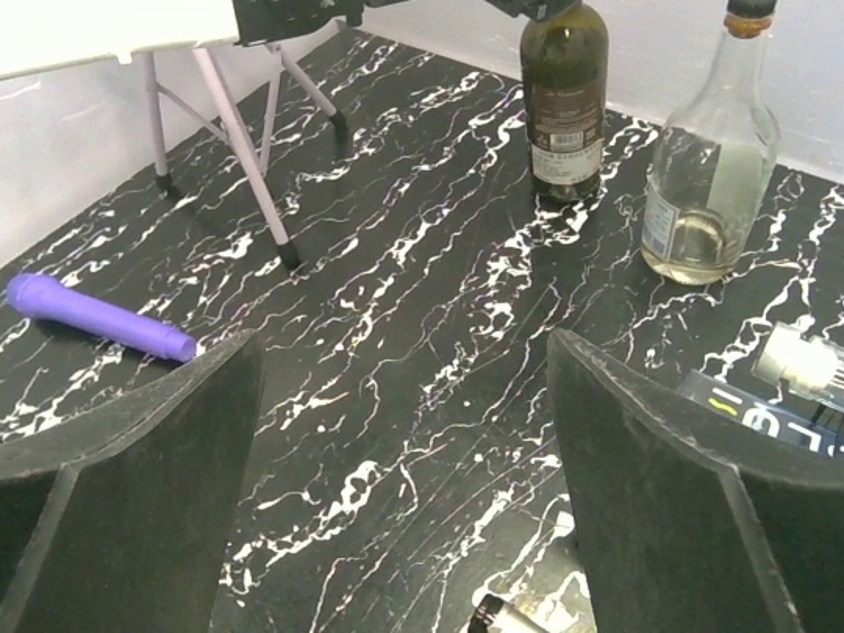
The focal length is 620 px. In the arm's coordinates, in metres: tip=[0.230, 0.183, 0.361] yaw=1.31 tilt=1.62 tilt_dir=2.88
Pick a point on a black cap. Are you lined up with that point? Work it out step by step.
Black cap: pixel (751, 0)
Where the gripper would land if it went straight down: below the picture
Offset right in the picture ≈ 0.209 m
Offset up in the picture ≈ 0.304 m
Picture right, in the arm's axes = (cos(yaw), sin(yaw)) = (cos(1.31), sin(1.31)) = (0.258, 0.966)
Picture up, in the arm's axes = (-sin(yaw), cos(yaw)) = (-0.966, 0.258)
Move = offset right · picture right + offset up · picture up = 0.209 · (0.258, 0.966) + 0.304 · (-0.966, 0.258) = (-0.240, 0.280) m
Goal = tip + move = (0.230, 0.183) + (-0.240, 0.280) = (-0.010, 0.463) m
Distance to move = √((-0.240)² + 0.280²) = 0.369 m
Lined up (within 0.02 m)? 0.369 ≥ 0.02, so no
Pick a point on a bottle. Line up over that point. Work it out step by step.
Bottle: pixel (716, 147)
Where the gripper would land if it went straight down: below the picture
Offset right in the picture ≈ 0.201 m
Offset up in the picture ≈ 0.289 m
Picture right, in the arm's axes = (cos(yaw), sin(yaw)) = (cos(1.31), sin(1.31)) = (0.258, 0.966)
Picture up, in the arm's axes = (-sin(yaw), cos(yaw)) = (-0.966, 0.258)
Move = offset right · picture right + offset up · picture up = 0.201 · (0.258, 0.966) + 0.289 · (-0.966, 0.258) = (-0.227, 0.269) m
Goal = tip + move = (0.230, 0.183) + (-0.227, 0.269) = (0.003, 0.452) m
Distance to move = √((-0.227)² + 0.269²) = 0.352 m
Lined up already (within 0.02 m)? 0.352 ≥ 0.02, so no
